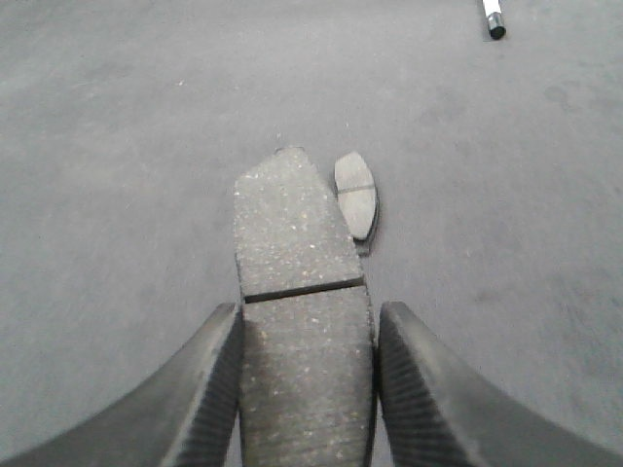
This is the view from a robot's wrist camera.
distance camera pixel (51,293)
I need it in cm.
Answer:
The camera is 41.5cm from pixel (51,293).
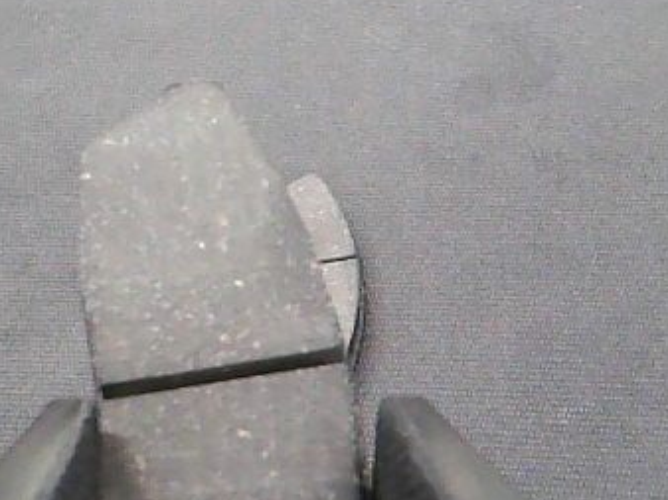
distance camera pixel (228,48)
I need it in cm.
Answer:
The camera is 49.2cm from pixel (228,48).
